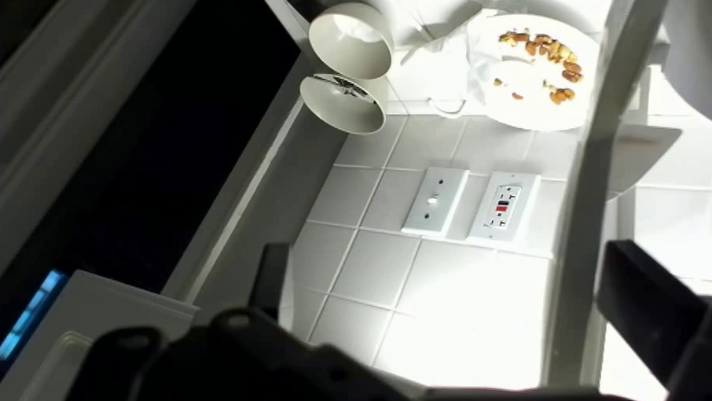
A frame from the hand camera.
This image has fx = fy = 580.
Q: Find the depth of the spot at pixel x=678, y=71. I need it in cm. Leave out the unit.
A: 31.5
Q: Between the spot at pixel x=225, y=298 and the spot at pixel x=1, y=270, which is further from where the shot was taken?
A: spot at pixel x=1, y=270
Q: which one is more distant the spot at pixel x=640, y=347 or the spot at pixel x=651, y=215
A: spot at pixel x=651, y=215
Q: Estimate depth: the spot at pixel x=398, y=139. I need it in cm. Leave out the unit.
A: 95.1
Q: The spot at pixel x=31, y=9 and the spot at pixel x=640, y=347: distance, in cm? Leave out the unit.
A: 333.8
